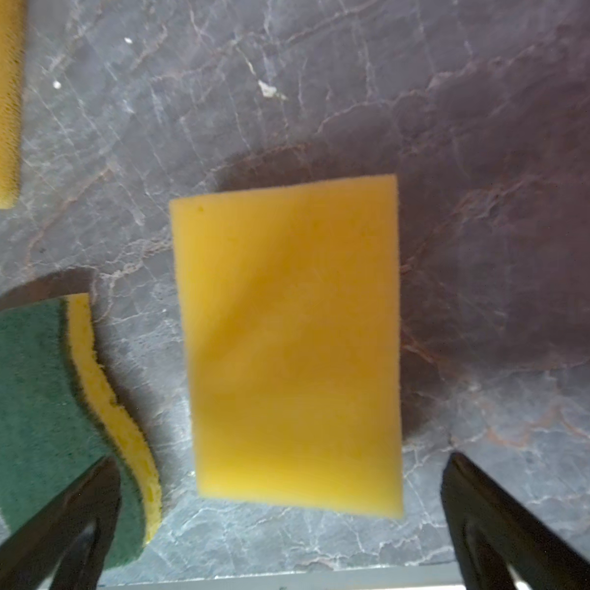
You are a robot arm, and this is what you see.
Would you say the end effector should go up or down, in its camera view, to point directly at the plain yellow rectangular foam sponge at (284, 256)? up
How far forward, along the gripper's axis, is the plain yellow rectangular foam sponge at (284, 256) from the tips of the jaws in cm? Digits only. 3.1
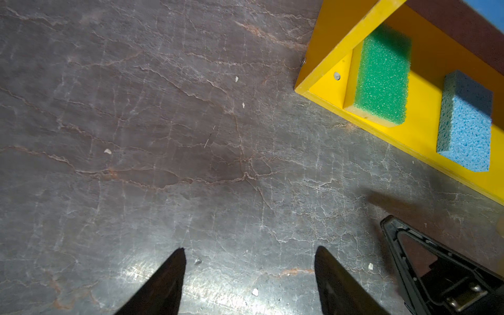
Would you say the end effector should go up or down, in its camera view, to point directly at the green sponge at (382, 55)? up
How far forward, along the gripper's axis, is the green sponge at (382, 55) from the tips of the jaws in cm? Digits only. 17.9
